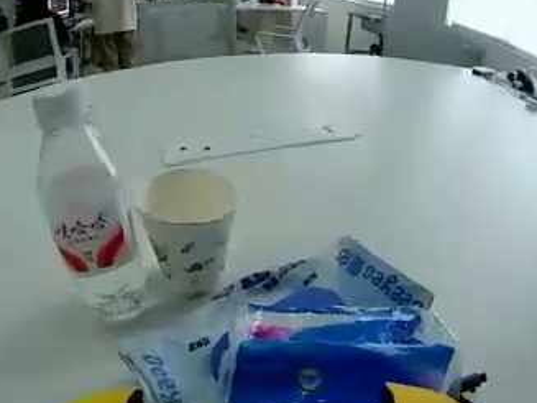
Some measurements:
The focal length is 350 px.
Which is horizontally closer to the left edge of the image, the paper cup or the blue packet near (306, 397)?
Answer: The paper cup.
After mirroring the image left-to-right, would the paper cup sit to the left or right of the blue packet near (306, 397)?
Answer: Right.
